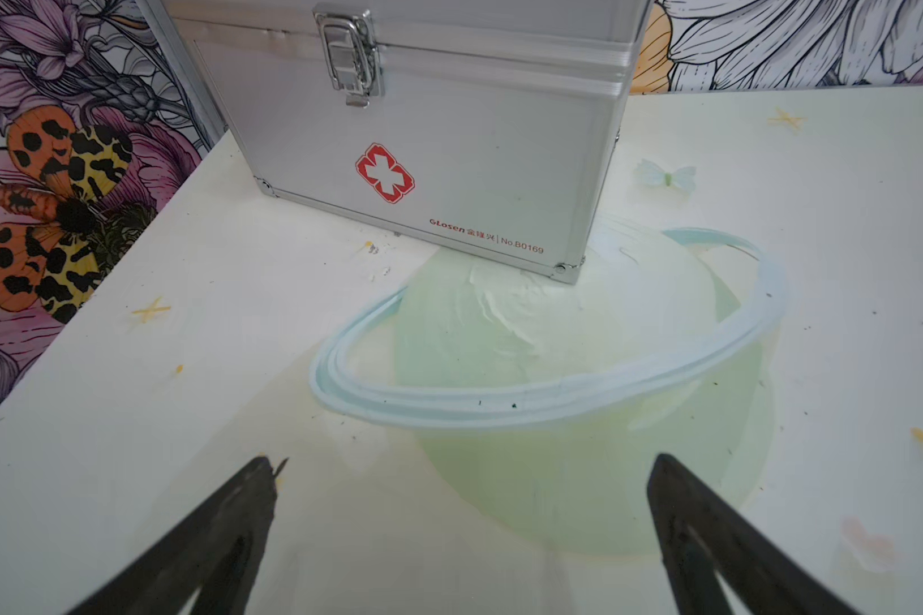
What move in the gripper's own frame would carry the fingertips to the silver case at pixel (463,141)? I need it in meters. Answer: left 0.001 m; up 0.054 m; forward 0.130 m
